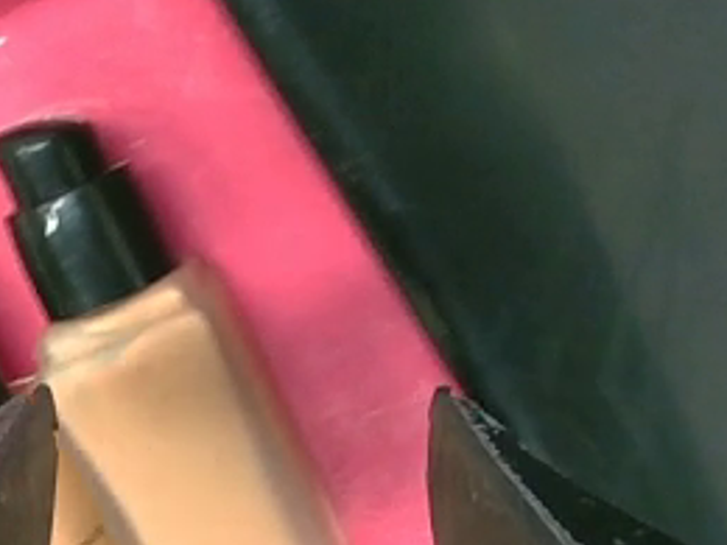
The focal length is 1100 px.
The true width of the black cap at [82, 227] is 2 centimeters.
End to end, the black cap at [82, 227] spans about 3 centimeters.
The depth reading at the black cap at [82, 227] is 18 centimeters.
